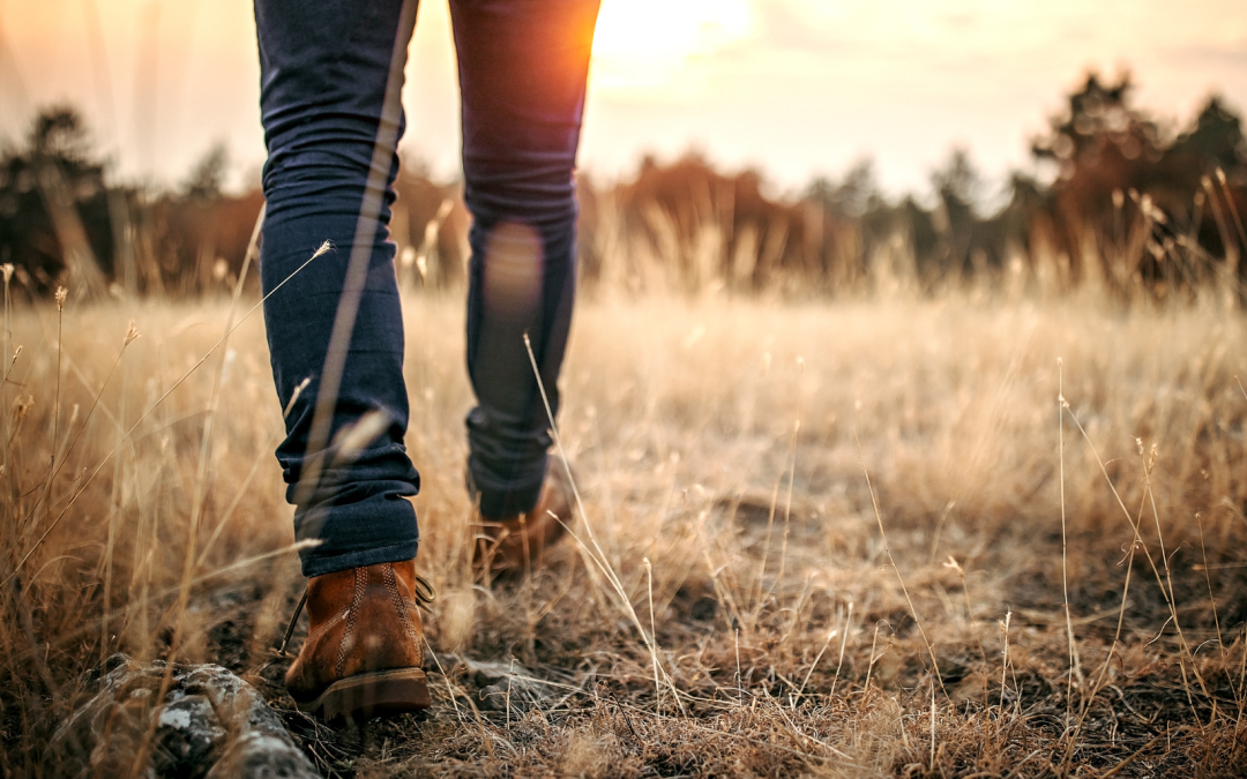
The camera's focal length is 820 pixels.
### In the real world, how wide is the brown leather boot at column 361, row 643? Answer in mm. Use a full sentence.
To fit around the brown leather boot at column 361, row 643, the fingers should spread 106 mm.

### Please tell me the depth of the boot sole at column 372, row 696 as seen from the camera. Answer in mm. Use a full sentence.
The boot sole at column 372, row 696 sits 617 mm from the camera.

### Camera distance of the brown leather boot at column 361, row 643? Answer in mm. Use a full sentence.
The z-distance from the camera to the brown leather boot at column 361, row 643 is 627 mm.

